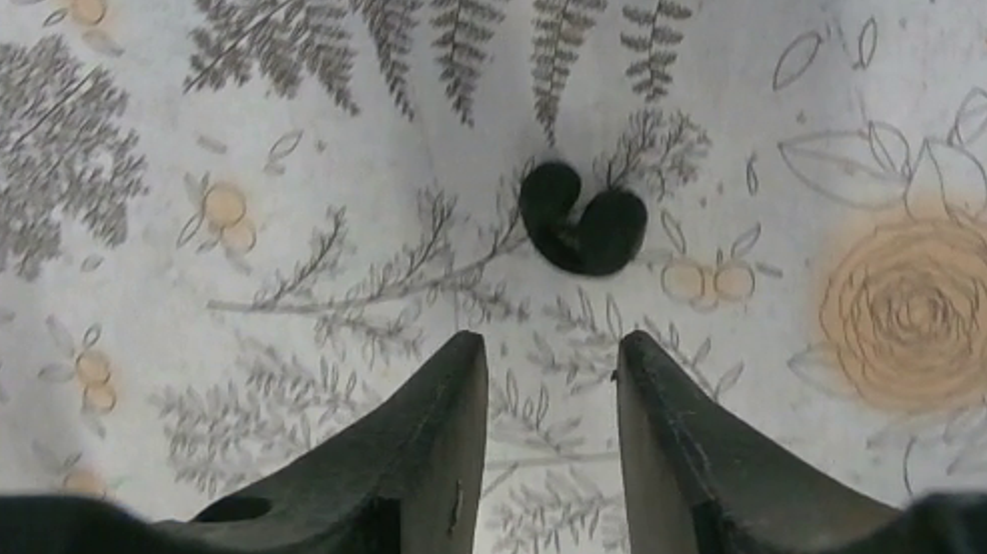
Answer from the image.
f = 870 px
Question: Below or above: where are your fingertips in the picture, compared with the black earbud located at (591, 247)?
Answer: Below

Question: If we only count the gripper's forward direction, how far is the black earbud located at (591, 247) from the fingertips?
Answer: Roughly 34 mm

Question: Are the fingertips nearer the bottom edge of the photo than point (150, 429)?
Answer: No

